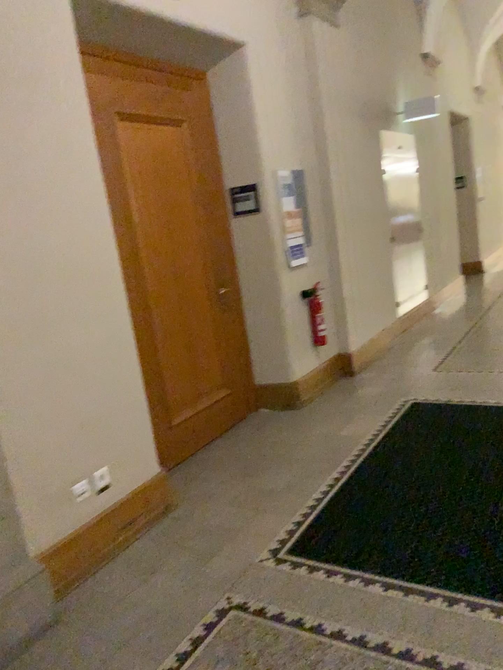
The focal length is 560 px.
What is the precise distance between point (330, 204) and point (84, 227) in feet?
9.31

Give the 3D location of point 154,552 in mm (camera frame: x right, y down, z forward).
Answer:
(-454, 1066, 2633)

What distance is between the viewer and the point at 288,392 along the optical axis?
14.2ft

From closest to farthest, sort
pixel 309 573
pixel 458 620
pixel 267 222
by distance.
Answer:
pixel 458 620 → pixel 309 573 → pixel 267 222

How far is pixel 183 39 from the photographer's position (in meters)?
3.45

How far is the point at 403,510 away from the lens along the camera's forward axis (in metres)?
2.65

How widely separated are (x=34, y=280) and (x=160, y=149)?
1.58 metres

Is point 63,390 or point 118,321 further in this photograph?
point 118,321

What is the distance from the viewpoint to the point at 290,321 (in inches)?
172

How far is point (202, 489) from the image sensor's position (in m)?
3.21

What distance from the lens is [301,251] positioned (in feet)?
15.1

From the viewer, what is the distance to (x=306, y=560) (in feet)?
7.82

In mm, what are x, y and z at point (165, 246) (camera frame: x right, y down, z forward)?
(-558, -535, 3635)

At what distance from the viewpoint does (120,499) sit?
2.78 meters

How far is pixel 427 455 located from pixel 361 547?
3.12 feet

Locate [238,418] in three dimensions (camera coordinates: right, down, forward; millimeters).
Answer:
(-92, 707, 4305)

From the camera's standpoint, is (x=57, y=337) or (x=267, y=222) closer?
(x=57, y=337)

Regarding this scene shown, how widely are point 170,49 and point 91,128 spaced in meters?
0.88

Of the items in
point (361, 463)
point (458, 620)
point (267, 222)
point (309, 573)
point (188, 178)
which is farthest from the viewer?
point (267, 222)

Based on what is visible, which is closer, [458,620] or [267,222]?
[458,620]

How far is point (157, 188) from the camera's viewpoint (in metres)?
3.57

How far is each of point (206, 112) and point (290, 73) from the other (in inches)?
38.8

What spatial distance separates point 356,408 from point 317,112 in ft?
8.72
